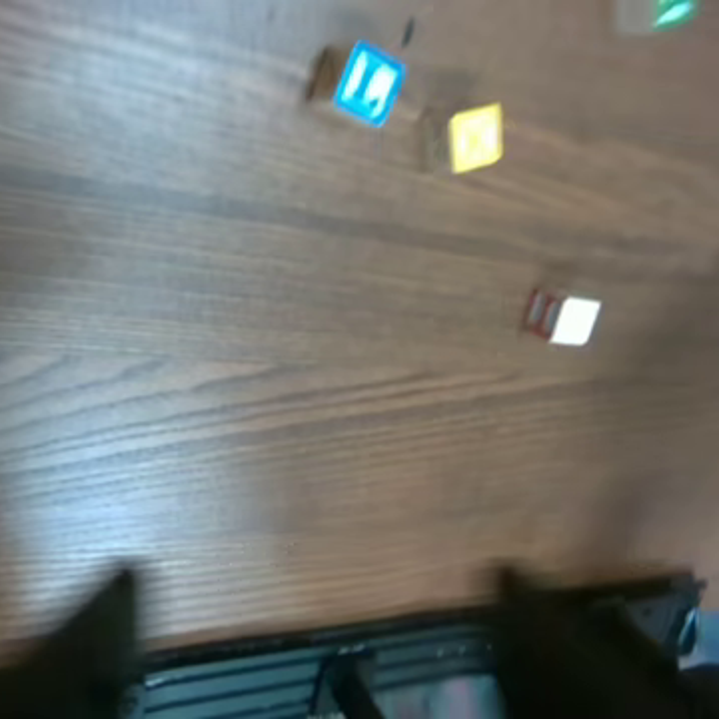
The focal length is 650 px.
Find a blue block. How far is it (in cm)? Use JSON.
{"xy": [374, 72], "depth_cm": 31.4}
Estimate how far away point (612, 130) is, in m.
0.419
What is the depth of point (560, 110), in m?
0.399
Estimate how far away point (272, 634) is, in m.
0.466
